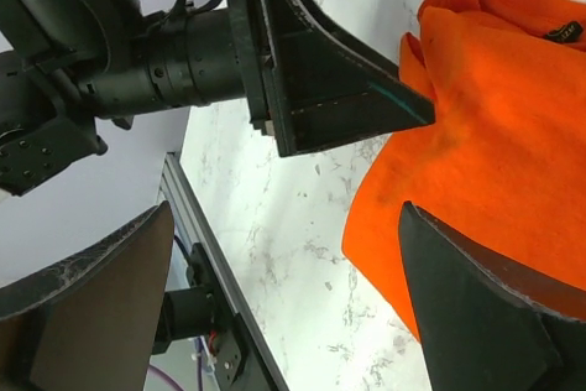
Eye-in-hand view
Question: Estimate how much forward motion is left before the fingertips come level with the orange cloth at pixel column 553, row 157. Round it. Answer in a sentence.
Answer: The approach-axis offset between the TCP and the orange cloth at pixel column 553, row 157 is 7 cm.

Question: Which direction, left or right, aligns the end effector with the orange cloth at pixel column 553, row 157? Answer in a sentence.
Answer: The lateral correction needed for the orange cloth at pixel column 553, row 157 is to the right.

